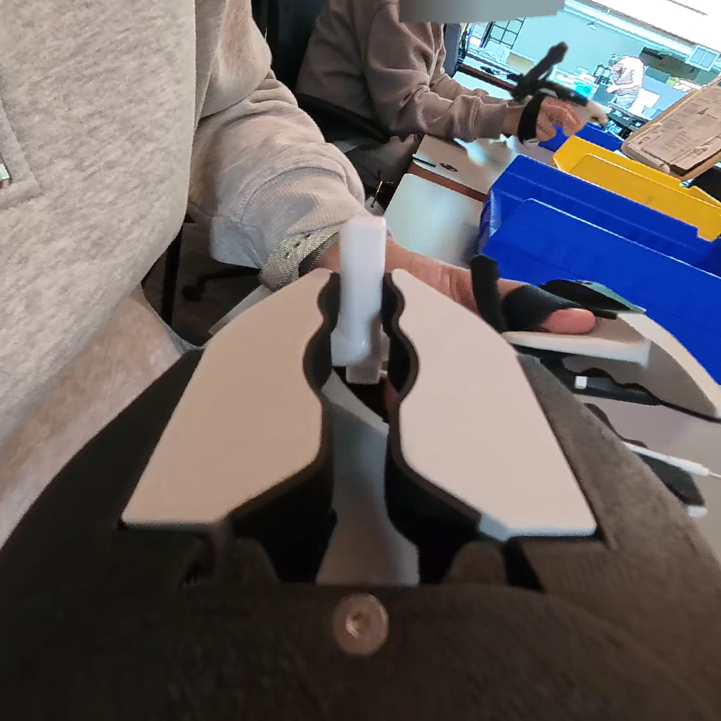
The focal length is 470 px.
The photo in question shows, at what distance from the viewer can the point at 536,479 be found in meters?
0.074

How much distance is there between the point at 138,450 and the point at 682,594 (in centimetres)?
7.8

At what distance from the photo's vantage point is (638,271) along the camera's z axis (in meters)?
0.427

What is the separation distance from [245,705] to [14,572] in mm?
35

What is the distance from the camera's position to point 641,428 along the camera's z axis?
381mm

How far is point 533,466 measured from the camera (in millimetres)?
76

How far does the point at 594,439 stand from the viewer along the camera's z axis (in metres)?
0.080

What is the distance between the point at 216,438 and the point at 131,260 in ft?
0.408

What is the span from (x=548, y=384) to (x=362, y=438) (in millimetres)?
193

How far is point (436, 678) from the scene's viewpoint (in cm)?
5.1

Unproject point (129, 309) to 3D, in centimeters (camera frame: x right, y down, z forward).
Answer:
(-12.9, -3.1, 26.2)

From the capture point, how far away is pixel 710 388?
14.3cm

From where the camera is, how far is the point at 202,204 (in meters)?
0.346

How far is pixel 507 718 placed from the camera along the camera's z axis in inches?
1.92

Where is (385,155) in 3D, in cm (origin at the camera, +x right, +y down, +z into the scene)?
(6.4, -49.9, 106.4)

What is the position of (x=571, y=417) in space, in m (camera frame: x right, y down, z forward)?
(0.037, 0.009, 0.084)

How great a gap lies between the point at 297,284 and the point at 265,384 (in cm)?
3.7
